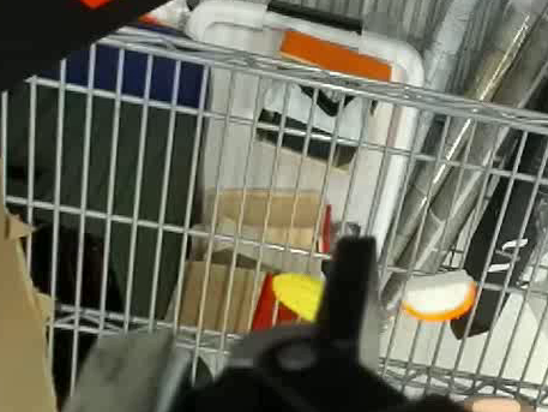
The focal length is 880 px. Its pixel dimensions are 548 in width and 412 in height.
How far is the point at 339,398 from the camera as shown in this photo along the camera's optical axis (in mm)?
106

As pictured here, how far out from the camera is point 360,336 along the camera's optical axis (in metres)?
0.128

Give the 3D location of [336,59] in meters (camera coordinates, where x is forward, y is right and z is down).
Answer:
(1.034, 0.073, -0.171)

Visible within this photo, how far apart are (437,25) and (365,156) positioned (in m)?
0.252

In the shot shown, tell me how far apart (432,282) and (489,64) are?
0.536 meters

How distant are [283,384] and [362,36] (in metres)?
0.965

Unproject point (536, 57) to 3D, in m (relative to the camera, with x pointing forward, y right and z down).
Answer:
(1.120, 0.344, -0.198)

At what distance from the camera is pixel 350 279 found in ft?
0.450

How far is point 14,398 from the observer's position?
77.6cm

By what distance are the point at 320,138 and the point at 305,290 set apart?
170 mm

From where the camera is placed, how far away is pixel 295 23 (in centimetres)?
106.0

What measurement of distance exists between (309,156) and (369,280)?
0.987m

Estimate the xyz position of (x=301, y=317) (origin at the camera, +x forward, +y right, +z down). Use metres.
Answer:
(0.975, 0.031, 0.121)

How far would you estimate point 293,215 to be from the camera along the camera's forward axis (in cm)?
116.3

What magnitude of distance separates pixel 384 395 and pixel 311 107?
0.875 meters

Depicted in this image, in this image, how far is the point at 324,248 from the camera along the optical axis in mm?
1132

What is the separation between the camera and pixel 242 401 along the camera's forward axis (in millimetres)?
116

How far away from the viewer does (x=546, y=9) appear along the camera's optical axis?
1.110m
